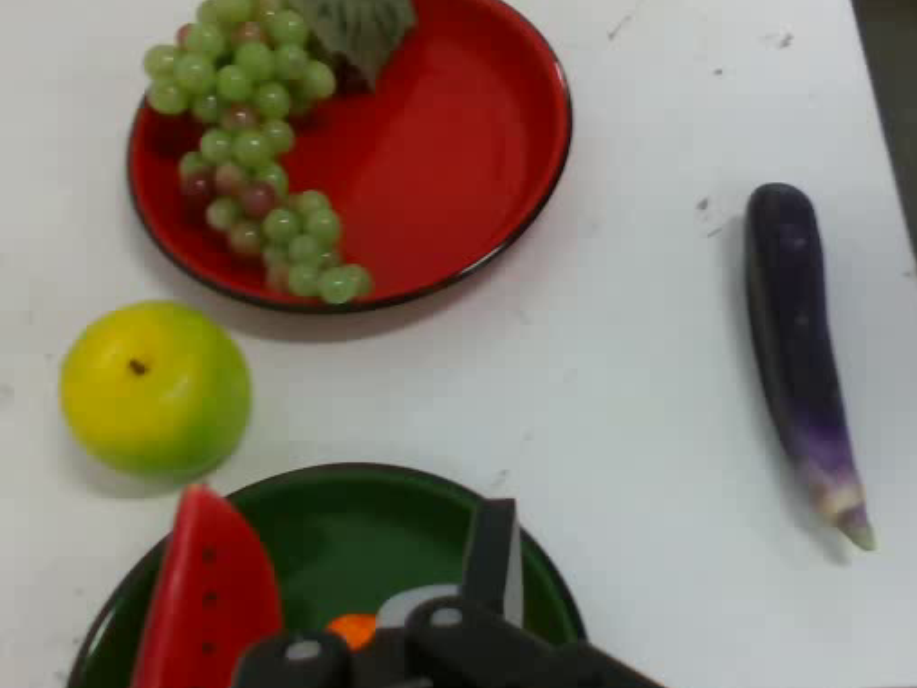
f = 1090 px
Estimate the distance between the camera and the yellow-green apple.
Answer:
48.4 cm
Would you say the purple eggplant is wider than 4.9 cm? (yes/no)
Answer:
no
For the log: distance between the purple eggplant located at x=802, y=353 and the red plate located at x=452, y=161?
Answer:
23.1 cm
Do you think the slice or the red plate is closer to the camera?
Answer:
the slice
